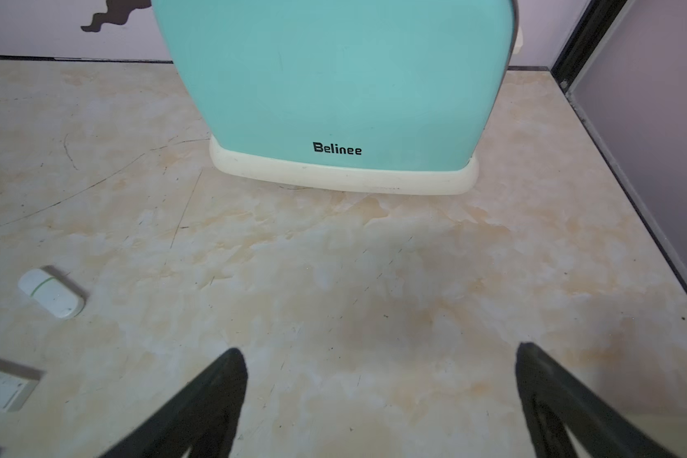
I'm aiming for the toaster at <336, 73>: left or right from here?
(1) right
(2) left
2
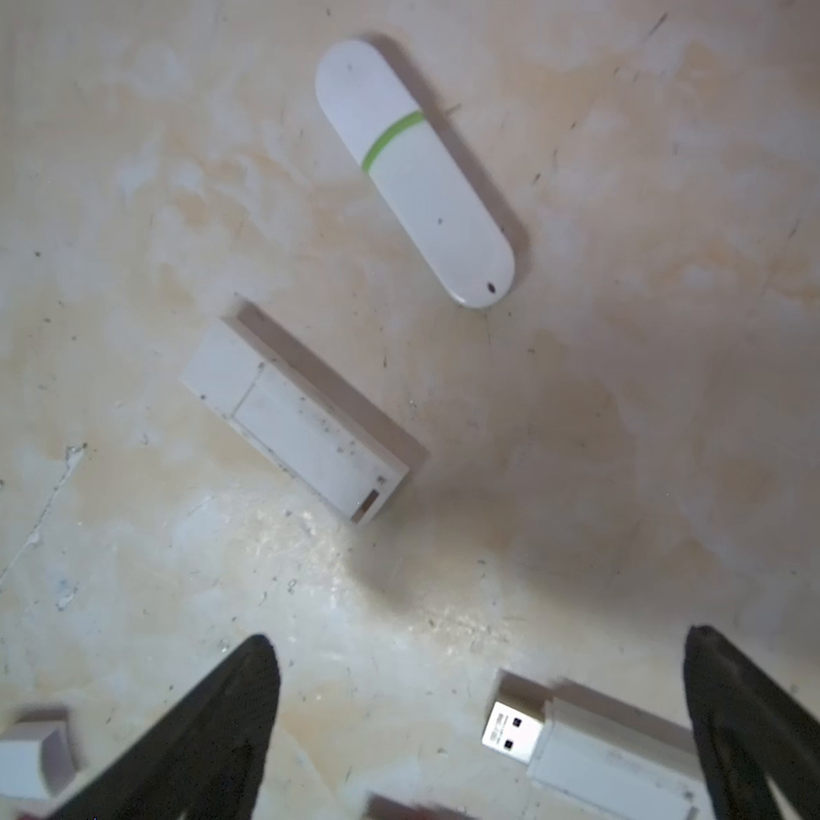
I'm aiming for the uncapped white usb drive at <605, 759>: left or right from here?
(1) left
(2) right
2
